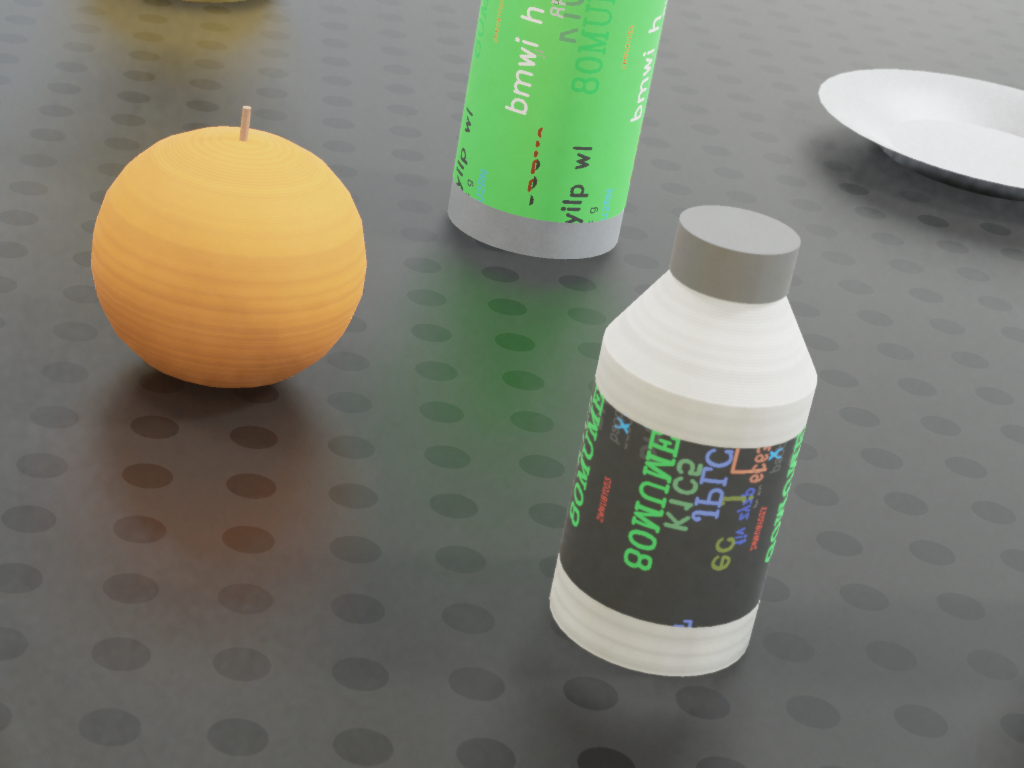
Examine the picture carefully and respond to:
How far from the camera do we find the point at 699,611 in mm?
492

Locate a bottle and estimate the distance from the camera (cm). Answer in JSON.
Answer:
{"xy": [688, 453], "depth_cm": 47.2}

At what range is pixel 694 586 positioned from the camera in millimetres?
488

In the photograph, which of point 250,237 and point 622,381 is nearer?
point 622,381

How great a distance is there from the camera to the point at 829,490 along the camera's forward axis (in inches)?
23.91

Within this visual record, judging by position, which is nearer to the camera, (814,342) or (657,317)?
(657,317)

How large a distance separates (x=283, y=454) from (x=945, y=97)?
538 millimetres

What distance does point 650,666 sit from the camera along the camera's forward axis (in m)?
0.499

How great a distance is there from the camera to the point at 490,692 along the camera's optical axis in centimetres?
48.0

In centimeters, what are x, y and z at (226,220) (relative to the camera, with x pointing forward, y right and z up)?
(55.6, -8.1, 4.7)

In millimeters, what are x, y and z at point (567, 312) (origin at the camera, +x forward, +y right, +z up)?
(697, 20, 26)

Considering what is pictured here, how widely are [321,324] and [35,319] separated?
10.6 cm

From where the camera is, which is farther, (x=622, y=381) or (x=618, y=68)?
(x=618, y=68)

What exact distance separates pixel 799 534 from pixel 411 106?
36.4cm

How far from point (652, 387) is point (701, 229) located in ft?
0.131

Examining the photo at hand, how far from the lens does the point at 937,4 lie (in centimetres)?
122.6

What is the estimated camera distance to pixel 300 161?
1.898 ft

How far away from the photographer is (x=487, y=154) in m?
0.731
